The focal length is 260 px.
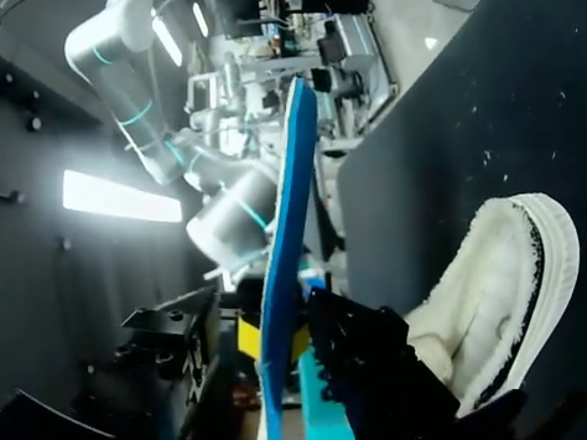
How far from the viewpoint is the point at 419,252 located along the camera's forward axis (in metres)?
0.299

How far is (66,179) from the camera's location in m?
1.329

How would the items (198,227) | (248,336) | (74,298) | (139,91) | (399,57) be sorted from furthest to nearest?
(74,298)
(399,57)
(139,91)
(198,227)
(248,336)

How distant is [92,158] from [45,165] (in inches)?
28.17

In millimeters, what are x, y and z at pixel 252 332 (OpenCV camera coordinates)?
(-24, 72, 154)

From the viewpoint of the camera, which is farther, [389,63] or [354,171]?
[389,63]

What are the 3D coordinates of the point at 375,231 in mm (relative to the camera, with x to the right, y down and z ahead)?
(148, 22, 456)

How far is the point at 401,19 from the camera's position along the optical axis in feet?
3.820

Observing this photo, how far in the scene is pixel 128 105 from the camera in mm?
430

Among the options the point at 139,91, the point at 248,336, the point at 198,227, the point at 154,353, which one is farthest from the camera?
the point at 139,91

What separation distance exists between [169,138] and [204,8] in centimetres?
564.4

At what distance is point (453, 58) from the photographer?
0.163 metres

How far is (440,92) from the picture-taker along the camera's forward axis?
20.0 centimetres

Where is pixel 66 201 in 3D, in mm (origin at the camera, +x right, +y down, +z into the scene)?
(-1602, -95, 1341)

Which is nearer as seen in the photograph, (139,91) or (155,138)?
(139,91)

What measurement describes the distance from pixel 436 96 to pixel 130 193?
8.386ft

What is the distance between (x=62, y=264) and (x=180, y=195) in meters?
2.542

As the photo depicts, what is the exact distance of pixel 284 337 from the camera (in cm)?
10.3

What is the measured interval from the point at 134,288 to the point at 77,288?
3.528 feet

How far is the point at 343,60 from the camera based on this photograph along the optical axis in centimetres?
159.2

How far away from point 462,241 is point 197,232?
13.90 inches

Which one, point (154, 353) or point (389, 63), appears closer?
point (154, 353)

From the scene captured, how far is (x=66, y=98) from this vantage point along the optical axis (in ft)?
4.876
